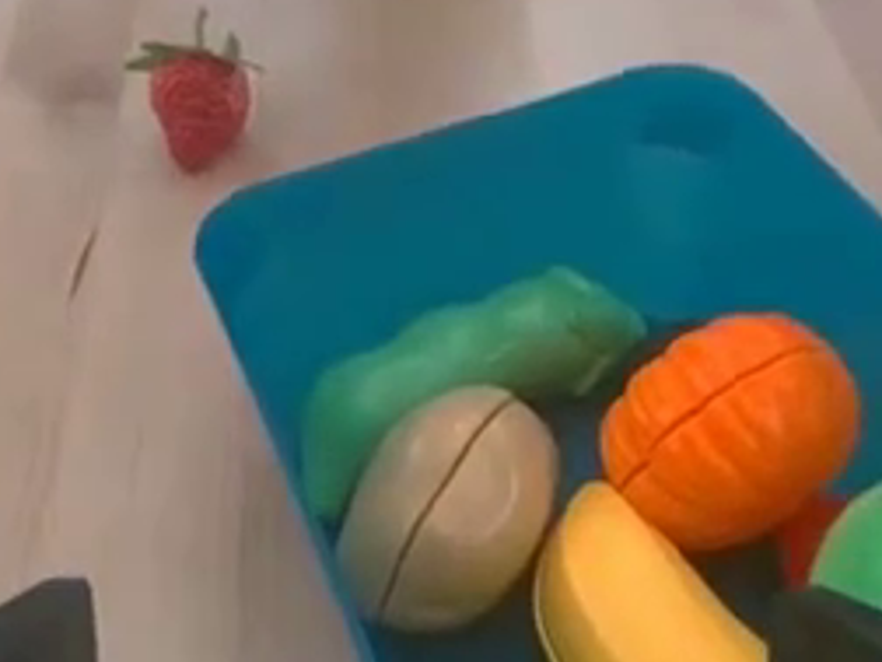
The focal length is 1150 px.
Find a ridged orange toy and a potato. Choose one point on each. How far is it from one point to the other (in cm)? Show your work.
Ridged orange toy: pixel (729, 429), depth ≈ 22.4 cm
Potato: pixel (449, 516), depth ≈ 22.4 cm
Offset across the image ≈ 5.7 cm
Depth offset = 22.4 - 22.4 = 0.0 cm
Straight-line distance = √(offset across the image² + depth offset²) = √(5.7² + 0.0²) = 5.7 cm
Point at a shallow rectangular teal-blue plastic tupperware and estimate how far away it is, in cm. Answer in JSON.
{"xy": [642, 180], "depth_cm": 27.1}
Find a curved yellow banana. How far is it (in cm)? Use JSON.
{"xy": [659, 660], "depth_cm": 20.9}
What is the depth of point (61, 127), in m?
0.396
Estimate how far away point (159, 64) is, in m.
0.371
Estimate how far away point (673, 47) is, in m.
0.386
